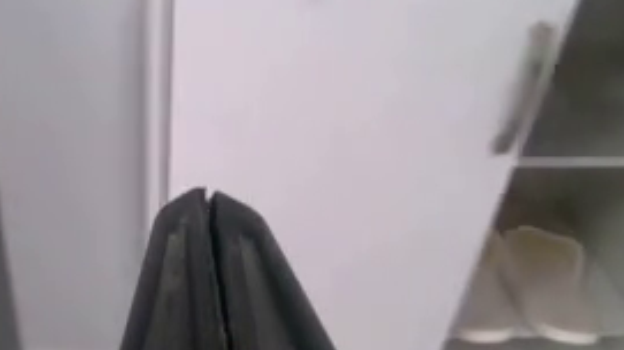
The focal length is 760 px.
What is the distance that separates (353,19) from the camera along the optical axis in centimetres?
47.0

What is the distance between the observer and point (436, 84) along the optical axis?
1.674ft

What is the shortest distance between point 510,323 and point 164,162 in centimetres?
41.5

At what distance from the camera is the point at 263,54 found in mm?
469

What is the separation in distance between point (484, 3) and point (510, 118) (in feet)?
0.287

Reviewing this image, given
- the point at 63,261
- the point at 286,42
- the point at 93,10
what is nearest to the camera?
the point at 286,42

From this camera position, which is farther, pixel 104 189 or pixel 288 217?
pixel 104 189

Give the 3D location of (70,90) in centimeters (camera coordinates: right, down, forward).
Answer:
(-24.3, -8.6, 74.6)

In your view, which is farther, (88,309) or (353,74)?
(88,309)

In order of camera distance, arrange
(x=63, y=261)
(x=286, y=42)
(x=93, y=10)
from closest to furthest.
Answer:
(x=286, y=42), (x=93, y=10), (x=63, y=261)

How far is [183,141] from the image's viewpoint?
0.492m

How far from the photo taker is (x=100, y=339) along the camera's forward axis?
0.964 m

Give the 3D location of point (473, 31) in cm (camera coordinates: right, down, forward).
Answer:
(9.1, -8.4, 49.3)

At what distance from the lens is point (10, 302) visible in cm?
86.8

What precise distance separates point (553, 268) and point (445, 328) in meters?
0.219

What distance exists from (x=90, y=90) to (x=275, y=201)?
1.004ft

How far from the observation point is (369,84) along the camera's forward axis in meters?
0.499

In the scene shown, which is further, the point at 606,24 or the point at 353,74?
the point at 606,24

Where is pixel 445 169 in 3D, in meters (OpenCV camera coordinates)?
(0.087, -0.002, 0.554)

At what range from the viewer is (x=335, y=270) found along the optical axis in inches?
23.30

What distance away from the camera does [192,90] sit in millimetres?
473

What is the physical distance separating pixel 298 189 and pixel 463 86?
0.123 metres

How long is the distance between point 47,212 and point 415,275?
0.435m
